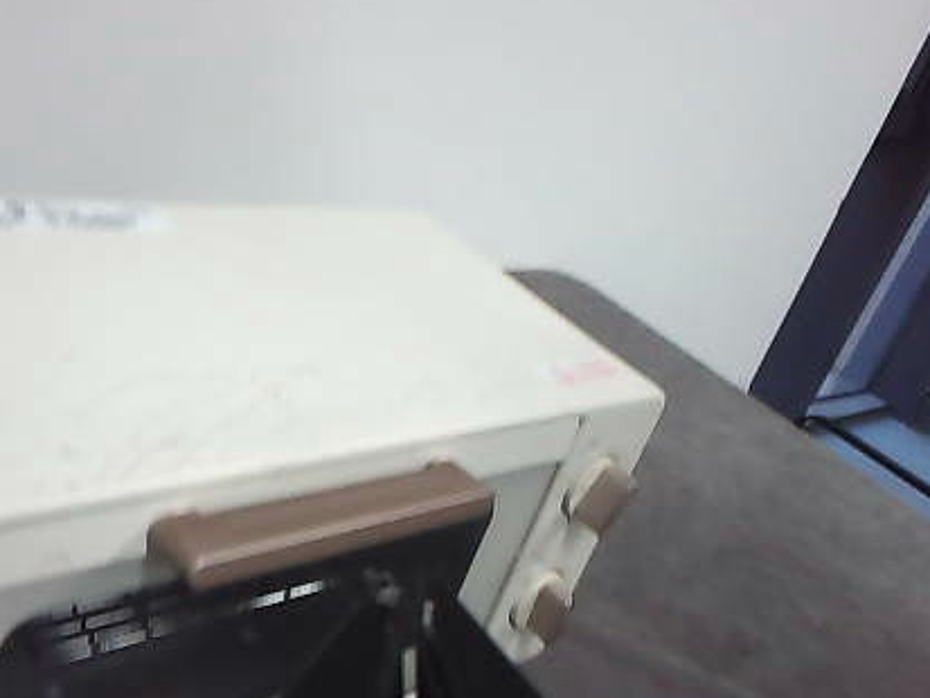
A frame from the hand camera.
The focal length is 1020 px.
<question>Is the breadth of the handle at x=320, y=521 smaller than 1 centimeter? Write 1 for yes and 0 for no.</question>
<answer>0</answer>
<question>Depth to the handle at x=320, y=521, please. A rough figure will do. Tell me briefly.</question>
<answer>35 centimeters from the camera.</answer>
